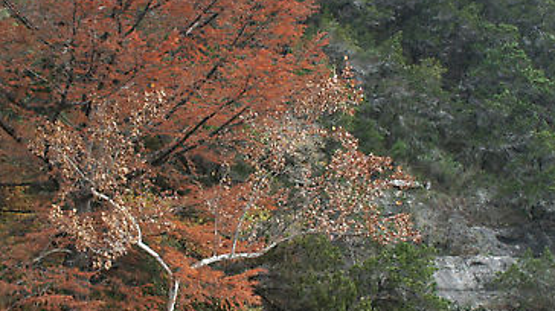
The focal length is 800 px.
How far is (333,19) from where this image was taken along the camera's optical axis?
135ft

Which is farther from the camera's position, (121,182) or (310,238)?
(310,238)

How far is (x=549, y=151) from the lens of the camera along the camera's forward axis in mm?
36905

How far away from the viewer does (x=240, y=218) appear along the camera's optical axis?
2103 centimetres

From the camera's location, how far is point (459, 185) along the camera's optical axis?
121 ft

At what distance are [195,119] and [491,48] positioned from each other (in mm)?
27001

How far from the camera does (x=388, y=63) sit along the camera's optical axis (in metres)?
39.0

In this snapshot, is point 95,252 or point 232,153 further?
point 232,153

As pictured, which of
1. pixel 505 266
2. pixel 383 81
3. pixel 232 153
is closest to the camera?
pixel 232 153

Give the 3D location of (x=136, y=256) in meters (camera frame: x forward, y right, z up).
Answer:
(21.42, -3.72, -2.68)

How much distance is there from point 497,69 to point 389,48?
251 inches

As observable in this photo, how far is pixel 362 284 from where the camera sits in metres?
25.3

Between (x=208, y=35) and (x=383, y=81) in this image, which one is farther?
(x=383, y=81)

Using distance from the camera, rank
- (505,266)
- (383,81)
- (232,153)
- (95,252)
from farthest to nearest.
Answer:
(383,81), (505,266), (232,153), (95,252)

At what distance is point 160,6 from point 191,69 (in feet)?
6.83

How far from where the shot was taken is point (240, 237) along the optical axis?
75.7 feet

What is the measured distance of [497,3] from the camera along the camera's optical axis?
47672 mm

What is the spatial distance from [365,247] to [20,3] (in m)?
13.3

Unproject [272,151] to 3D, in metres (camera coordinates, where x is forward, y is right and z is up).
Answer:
(21.71, -0.13, 0.10)

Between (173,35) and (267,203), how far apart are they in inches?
241

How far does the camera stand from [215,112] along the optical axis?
2093 cm

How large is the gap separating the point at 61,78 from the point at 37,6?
1875mm

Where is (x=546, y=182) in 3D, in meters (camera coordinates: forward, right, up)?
(35.37, 12.01, -1.19)
